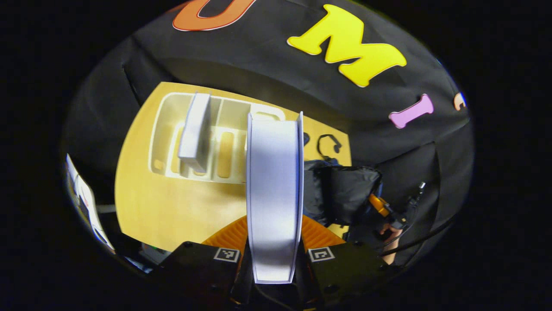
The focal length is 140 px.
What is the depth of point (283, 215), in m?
0.092
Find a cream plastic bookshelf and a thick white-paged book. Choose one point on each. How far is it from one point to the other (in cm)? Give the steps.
Cream plastic bookshelf: at (172, 125), depth ≈ 34.8 cm
Thick white-paged book: at (274, 194), depth ≈ 9.3 cm
Offset in the image plane ≈ 37.2 cm
Depth offset = 34.8 − 9.3 = 25.5 cm
Distance = √(offset in the image plane² + depth offset²) = √(37.2² + 25.5²) = 45.1 cm
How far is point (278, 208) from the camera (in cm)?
9.2
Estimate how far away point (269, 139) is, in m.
0.097
